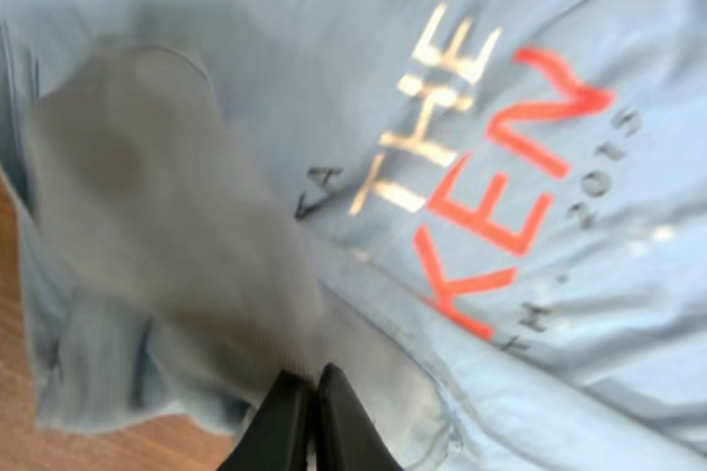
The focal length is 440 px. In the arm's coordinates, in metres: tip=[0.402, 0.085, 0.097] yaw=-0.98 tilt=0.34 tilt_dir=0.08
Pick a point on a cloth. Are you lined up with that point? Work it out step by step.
Cloth: pixel (510, 116)
Going straight down, the gripper lands at: (272, 267)
Offset right in the image ≈ 0.106 m
Offset up in the image ≈ 0.067 m
Image right, in the arm's axes = (cos(yaw), sin(yaw)) = (cos(-0.98), sin(-0.98)) = (0.557, -0.830)
Image up, in the arm's axes = (-sin(yaw), cos(yaw)) = (0.830, 0.557)
Move = offset right · image right + offset up · image up = 0.106 · (0.557, -0.830) + 0.067 · (0.830, 0.557) = (0.115, -0.051) m
New position = tip + move = (0.402, 0.085) + (0.115, -0.051) = (0.517, 0.034) m
Length of the move = √(0.115² + (-0.051)²) = 0.126 m
Lined up (within 0.02 m)? 0.126 ≥ 0.02, so no
